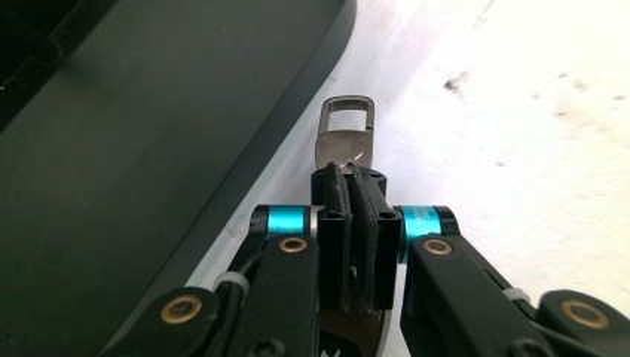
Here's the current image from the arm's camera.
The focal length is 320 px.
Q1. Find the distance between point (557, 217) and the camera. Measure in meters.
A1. Looks like 0.136 meters.

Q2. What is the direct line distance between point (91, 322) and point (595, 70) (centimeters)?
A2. 25.8 centimeters

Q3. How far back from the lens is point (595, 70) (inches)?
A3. 5.9 inches.

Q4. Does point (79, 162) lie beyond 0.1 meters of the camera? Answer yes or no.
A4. Yes.

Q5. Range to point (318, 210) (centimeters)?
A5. Somewhere near 8.7 centimeters.

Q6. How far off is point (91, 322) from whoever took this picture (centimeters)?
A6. The depth is 14.1 centimeters.

